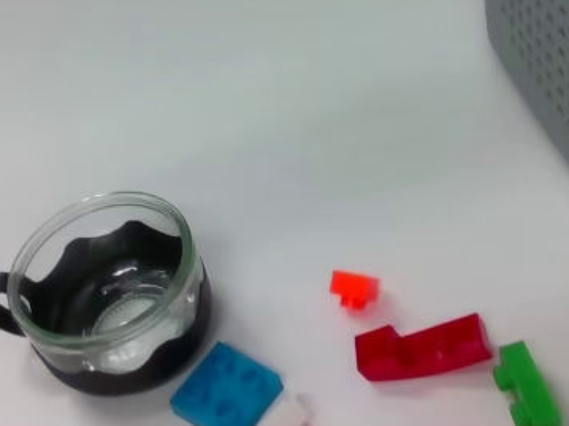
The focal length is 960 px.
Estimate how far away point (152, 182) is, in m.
0.472
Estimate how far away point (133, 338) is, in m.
0.354
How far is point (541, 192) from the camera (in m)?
0.416
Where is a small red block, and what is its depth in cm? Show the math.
Location: (355, 289)
Edges: (330, 286), (378, 296)
Span in the image = sqrt((378 - 330)^2 + (296 - 286)^2) = 49 px
True span ≈ 2.0 cm
Distance = focal length * true span / span in the image = 960 * 2.0 / 49 = 39.2 cm
